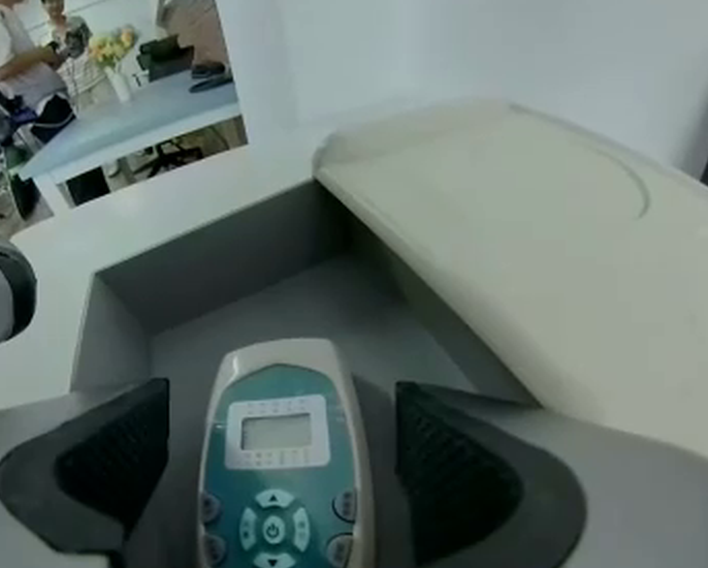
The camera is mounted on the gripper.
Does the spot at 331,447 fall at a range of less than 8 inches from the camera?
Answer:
yes
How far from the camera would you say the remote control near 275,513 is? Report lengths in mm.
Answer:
It's roughly 69 millimetres from the lens.
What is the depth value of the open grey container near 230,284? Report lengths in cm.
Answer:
The open grey container near 230,284 sits about 15.4 centimetres away.
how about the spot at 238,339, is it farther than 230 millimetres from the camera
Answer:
no
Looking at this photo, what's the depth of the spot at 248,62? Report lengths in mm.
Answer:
Its depth is about 455 millimetres.
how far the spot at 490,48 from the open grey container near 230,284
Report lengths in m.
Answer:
They're about 0.382 metres apart.
